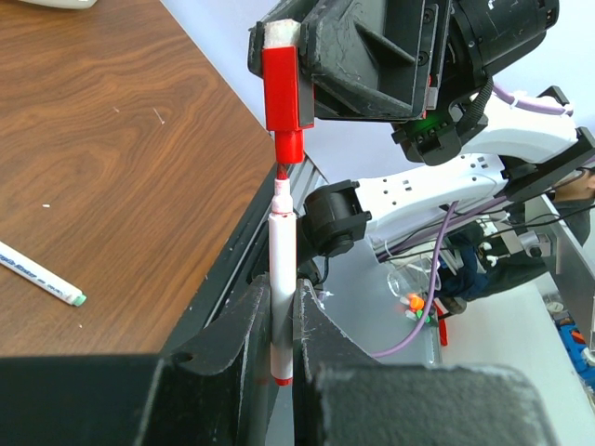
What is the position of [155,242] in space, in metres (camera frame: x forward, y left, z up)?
(0.390, 0.160, -0.018)

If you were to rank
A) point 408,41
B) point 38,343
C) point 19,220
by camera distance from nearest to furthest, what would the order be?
point 408,41, point 38,343, point 19,220

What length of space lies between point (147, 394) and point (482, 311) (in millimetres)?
2830

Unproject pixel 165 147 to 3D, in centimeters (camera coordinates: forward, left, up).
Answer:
(46.6, 17.9, 10.2)

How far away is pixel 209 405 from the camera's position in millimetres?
64

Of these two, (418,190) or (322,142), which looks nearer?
(418,190)

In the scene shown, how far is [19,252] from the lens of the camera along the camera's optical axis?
0.284m

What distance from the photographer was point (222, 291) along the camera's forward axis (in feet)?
1.441

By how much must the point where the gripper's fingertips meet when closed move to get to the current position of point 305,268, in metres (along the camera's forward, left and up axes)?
(0.413, -0.011, -0.042)

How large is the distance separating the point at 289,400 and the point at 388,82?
395 millimetres

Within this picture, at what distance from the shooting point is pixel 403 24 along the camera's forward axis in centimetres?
15.7

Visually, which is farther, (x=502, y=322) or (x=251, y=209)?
(x=502, y=322)

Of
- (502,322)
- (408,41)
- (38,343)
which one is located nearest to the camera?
(408,41)

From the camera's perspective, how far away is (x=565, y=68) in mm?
576

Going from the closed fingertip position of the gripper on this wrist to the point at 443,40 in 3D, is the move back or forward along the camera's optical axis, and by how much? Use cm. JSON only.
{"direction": "forward", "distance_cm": 2.1}

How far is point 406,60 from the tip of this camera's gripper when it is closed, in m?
0.109

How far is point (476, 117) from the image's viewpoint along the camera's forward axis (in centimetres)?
29.3

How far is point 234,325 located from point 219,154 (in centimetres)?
49.1

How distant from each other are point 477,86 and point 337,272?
17.76 inches

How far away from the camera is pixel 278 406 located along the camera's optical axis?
16.45 inches

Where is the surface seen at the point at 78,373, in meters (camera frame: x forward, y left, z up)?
(0.033, 0.021, -0.014)

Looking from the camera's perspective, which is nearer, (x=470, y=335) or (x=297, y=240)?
(x=297, y=240)

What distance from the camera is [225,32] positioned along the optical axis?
26.68 inches

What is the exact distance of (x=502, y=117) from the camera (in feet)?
1.147

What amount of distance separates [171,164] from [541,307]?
8.561ft

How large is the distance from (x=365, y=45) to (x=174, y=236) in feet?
1.101

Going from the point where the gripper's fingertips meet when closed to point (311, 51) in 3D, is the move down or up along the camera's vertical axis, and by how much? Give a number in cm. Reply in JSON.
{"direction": "up", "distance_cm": 7.3}
